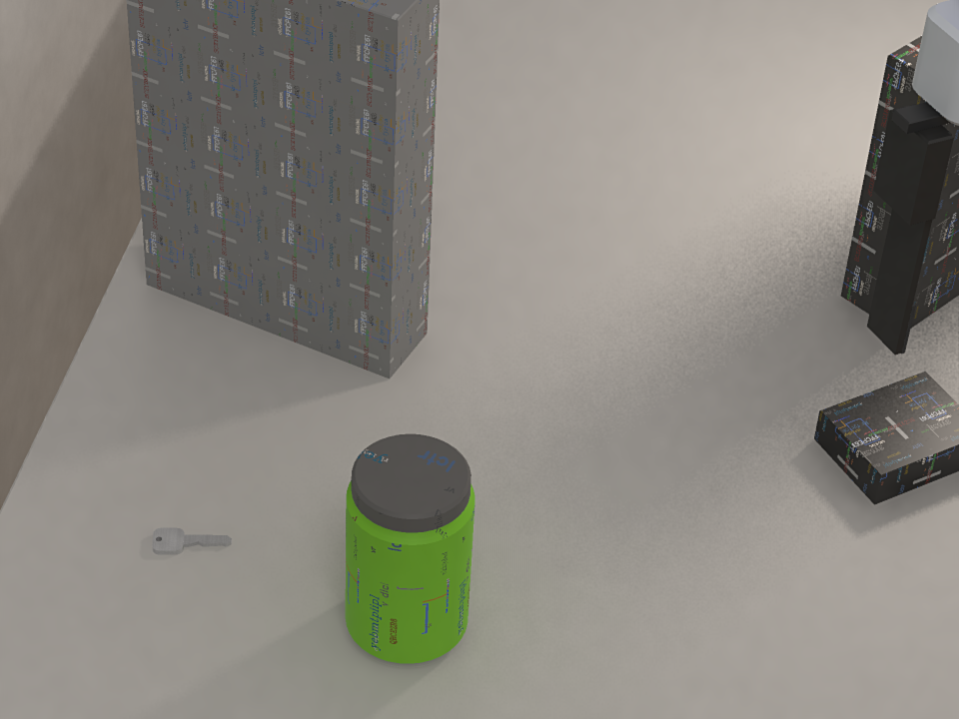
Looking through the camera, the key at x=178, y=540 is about 1.45 metres away.
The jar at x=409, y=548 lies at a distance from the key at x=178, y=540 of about 0.20 metres.
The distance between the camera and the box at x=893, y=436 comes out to 1.51 metres.
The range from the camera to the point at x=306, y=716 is 1.35 metres.
